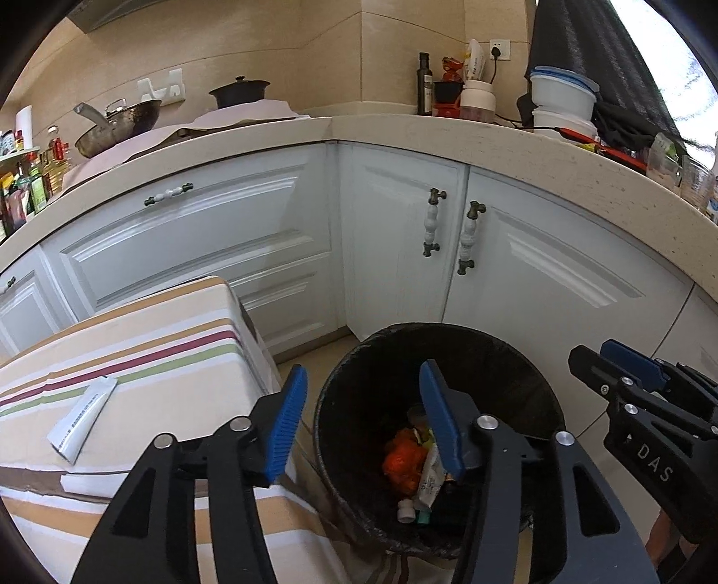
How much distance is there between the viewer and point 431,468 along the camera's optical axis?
0.314 meters

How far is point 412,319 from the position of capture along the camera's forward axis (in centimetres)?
60.7

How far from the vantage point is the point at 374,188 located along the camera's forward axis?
0.558 metres

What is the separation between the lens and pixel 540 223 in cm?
28.1

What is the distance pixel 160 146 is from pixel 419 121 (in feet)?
1.770

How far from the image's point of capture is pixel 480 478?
6.1 cm

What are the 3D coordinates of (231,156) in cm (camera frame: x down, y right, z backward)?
(-31.9, -28.9, -49.4)

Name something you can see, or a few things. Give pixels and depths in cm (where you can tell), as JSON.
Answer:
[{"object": "squeezed white tube", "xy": [431, 476], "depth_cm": 30.7}, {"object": "stone counter", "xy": [494, 139], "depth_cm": 26.1}, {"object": "striped tablecloth", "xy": [135, 342], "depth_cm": 22.4}, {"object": "wok", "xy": [121, 124]}, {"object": "black lined trash bin", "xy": [449, 328], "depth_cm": 33.9}, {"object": "small white cap", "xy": [406, 510], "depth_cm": 29.2}]

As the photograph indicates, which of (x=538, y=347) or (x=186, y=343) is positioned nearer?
(x=186, y=343)

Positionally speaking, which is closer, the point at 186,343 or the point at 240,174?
the point at 186,343

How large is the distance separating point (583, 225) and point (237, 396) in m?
0.381

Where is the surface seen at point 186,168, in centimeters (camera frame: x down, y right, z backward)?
(-28.5, -37.8, -44.7)

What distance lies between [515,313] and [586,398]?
0.173 meters

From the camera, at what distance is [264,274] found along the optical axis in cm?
71.2

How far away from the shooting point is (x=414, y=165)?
0.433m

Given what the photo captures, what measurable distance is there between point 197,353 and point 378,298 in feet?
1.764

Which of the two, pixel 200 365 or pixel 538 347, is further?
pixel 538 347

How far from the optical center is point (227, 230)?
58.9 cm
